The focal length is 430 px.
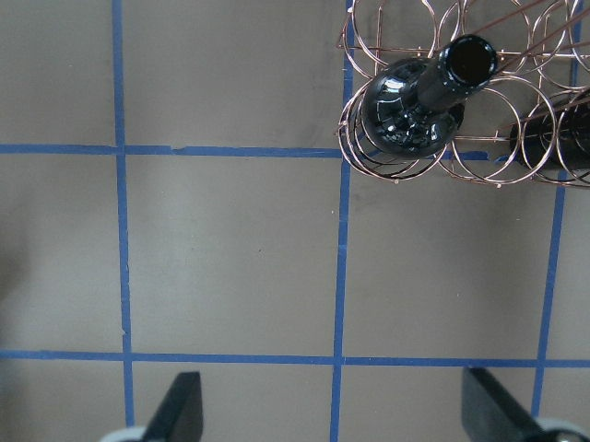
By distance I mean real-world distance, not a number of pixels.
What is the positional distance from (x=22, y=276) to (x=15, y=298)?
0.03 meters

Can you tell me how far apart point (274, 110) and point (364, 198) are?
136 mm

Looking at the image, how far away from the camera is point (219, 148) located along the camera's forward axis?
1.509 feet

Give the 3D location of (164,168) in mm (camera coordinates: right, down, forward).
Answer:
(-148, -55, 463)

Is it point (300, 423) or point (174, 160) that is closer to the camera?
point (174, 160)

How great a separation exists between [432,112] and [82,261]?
40.7 cm

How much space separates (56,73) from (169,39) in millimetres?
125

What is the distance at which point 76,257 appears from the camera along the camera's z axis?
18.81 inches

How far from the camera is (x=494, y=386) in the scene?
128mm

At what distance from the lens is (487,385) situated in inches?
5.10

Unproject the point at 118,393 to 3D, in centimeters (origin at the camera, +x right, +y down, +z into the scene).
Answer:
(-21.5, 20.8, 50.2)

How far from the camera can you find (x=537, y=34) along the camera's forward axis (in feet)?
1.45

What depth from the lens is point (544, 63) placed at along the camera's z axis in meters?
0.43

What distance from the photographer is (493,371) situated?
19.60 inches

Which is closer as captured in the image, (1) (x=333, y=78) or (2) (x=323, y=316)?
(1) (x=333, y=78)

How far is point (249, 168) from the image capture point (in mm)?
463

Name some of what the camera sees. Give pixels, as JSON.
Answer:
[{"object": "basket", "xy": [498, 175]}]
